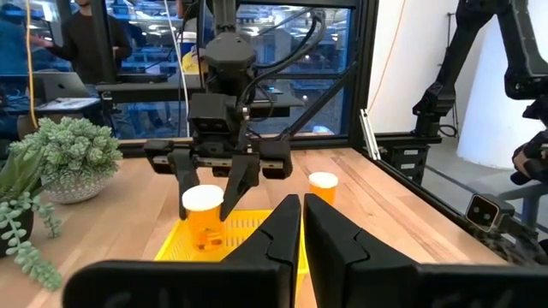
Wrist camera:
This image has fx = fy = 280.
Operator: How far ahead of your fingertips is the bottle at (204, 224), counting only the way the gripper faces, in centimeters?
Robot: 16.4 cm
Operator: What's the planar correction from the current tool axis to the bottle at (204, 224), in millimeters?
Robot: Left 91 mm, down 119 mm
